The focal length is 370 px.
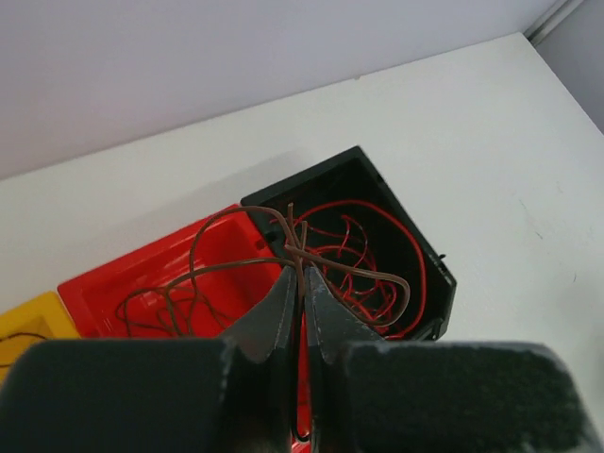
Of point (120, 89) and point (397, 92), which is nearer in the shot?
point (120, 89)

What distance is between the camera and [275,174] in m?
0.37

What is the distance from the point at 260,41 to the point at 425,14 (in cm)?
22.2

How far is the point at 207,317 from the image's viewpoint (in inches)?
11.44

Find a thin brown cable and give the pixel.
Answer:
(236, 263)

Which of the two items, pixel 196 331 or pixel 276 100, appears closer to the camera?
pixel 196 331

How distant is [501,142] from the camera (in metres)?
0.51

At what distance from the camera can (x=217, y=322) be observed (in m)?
0.29

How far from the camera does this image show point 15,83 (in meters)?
0.22

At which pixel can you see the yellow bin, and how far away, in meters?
(28, 321), 0.195 meters

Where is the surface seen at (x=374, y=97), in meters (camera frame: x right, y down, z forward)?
(0.086, -0.167, 0.459)

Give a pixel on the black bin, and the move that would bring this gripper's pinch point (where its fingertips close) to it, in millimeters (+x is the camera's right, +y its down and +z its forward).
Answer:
(377,179), offset (62, -61, 159)

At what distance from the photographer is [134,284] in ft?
0.80

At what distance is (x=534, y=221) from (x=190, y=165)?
1.393 ft

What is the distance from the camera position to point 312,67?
0.39m

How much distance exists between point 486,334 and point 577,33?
0.58m

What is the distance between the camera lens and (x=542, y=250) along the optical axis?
456mm

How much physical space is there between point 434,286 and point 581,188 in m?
0.39

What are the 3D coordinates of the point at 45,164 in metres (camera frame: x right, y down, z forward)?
(-0.210, -0.055, 0.296)

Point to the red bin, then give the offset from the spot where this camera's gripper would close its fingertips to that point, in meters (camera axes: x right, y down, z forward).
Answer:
[142,274], offset (-0.103, 0.010, 0.089)

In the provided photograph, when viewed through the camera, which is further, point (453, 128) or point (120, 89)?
point (453, 128)
